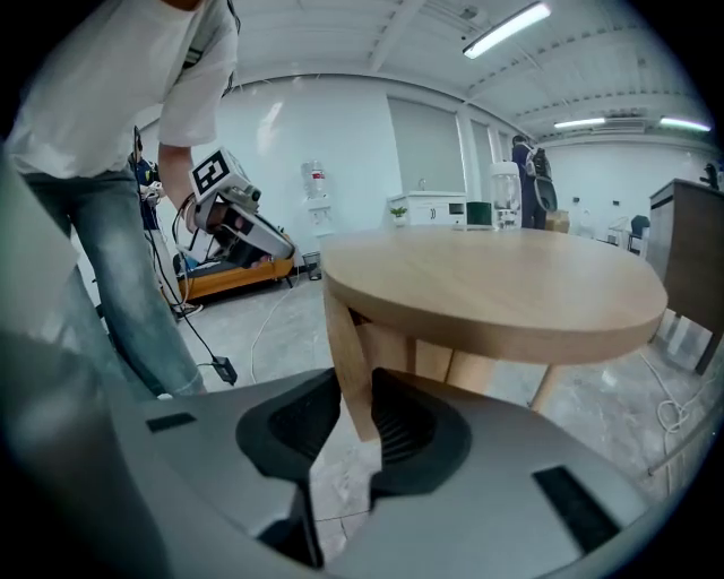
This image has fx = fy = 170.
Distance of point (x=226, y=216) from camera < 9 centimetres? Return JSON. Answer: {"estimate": false}
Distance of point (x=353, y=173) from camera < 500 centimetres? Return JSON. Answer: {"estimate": true}
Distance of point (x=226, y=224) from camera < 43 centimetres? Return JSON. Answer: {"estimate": true}
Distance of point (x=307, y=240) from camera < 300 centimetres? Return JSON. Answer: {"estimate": true}
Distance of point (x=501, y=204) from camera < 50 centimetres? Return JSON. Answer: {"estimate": true}
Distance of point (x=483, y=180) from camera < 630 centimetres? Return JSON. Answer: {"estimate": true}
